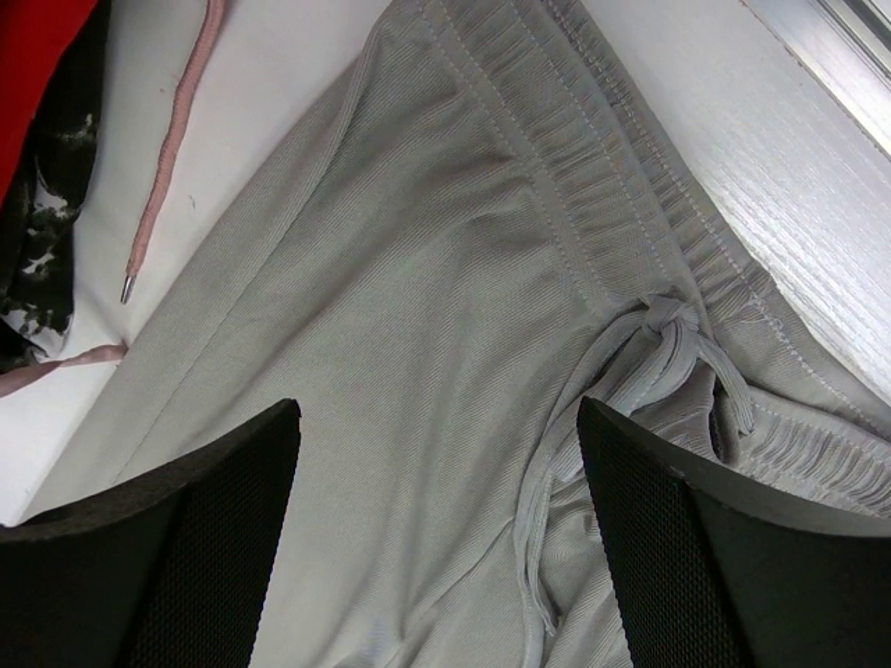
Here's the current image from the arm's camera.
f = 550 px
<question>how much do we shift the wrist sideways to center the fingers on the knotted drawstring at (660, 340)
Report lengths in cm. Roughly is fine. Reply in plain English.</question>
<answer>The left-right offset of the knotted drawstring at (660, 340) with respect to the end effector is 7cm right.</answer>
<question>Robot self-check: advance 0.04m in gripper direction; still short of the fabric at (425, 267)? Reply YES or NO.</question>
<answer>YES</answer>
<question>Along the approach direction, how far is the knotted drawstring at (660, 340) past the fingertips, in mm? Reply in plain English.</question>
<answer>The fingertips would draw even with the knotted drawstring at (660, 340) after a forward move of 33mm.</answer>
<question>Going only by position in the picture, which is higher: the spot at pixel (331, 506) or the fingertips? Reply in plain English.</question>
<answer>The fingertips are higher in the picture.</answer>
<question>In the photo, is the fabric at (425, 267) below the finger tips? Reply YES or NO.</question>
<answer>NO.</answer>
